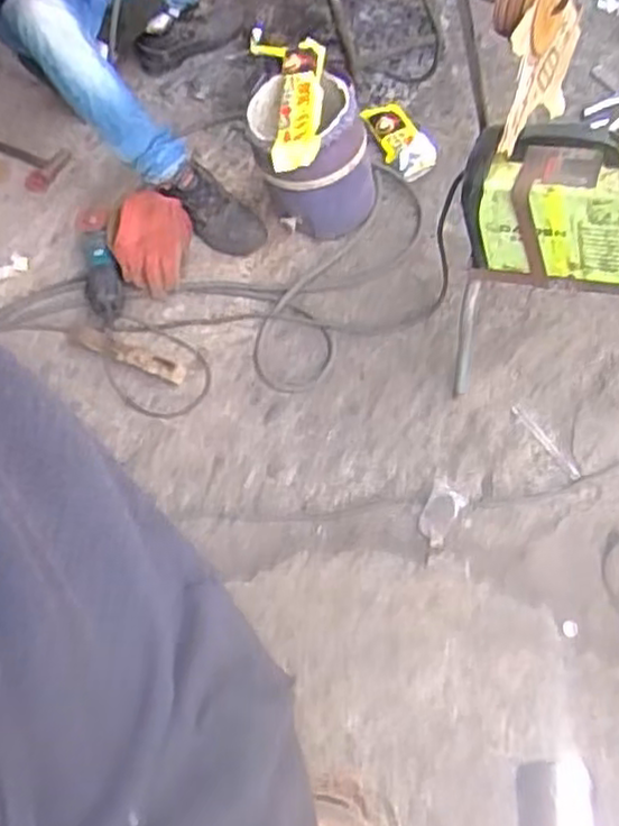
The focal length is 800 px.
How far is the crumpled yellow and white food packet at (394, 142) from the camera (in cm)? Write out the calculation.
Endpoints: (368, 107), (427, 173)
Real size ≈ 19.3 cm
Apparent size = √((427 − 368)² + (173 − 107)²) = 89 px
Depth = focal length × real size ÷ apparent size = 800 × 19.3 ÷ 89 = 173.5 cm
